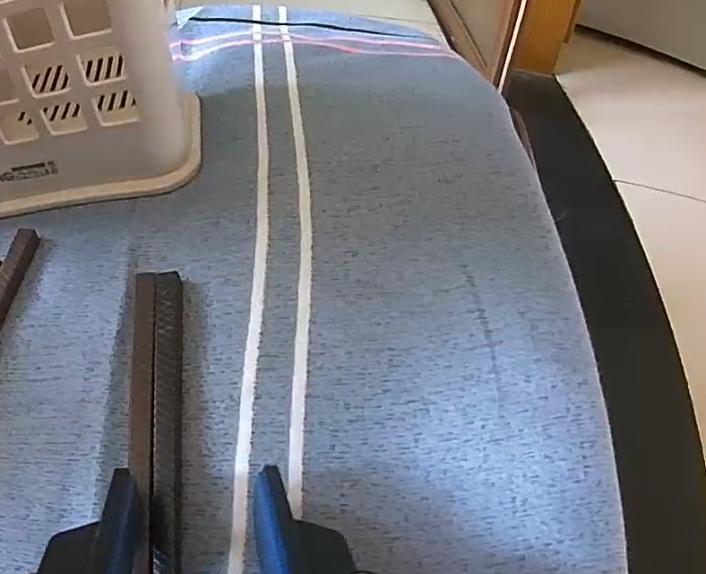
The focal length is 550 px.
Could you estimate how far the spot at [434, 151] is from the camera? 19.3 centimeters or so.
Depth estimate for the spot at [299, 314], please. Depth: 15.4 centimeters.
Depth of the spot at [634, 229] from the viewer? The depth is 86.8 centimeters.
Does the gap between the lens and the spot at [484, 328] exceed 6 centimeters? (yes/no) Yes
